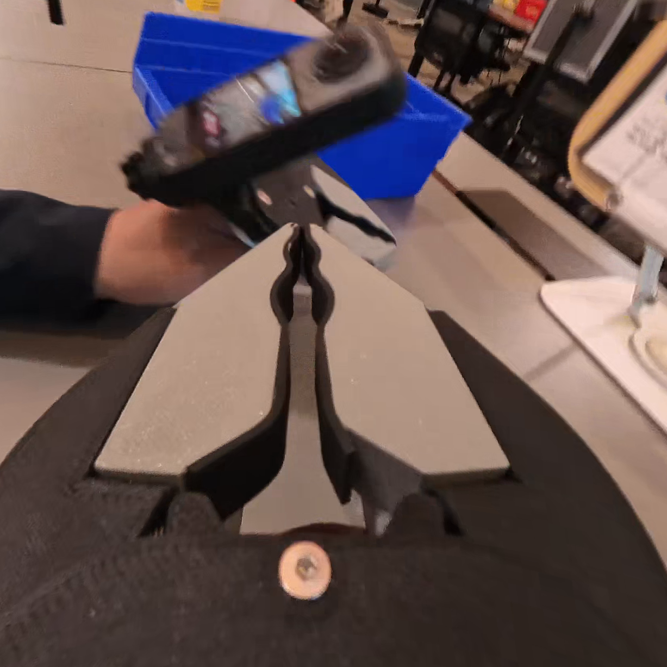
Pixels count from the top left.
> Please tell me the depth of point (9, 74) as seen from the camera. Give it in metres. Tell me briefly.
From where the picture was taken, point (9, 74) is about 0.420m away.
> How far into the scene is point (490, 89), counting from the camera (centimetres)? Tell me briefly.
Relative to the camera, point (490, 89) sits at a depth of 262.8cm.
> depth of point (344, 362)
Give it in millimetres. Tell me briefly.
Along the camera's viewing axis, point (344, 362) is 85mm out.
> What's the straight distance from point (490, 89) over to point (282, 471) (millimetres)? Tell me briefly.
Between point (490, 89) and point (282, 471), the distance is 3054mm.
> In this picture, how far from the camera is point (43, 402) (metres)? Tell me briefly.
Seen from the camera, point (43, 402) lies at a depth of 0.228m.
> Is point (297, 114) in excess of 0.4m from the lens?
no
